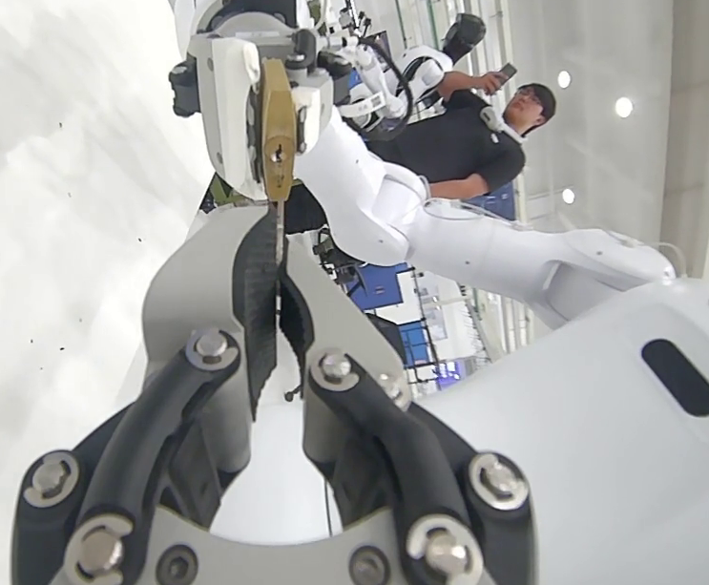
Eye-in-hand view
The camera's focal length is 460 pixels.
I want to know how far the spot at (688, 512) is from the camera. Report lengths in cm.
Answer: 29.3 cm.
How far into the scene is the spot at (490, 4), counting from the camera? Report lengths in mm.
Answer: 4958 mm, roughly.
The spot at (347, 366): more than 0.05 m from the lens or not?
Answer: Yes
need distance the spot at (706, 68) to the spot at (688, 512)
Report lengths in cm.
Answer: Close to 520.3 cm.
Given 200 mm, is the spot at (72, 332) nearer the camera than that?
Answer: No
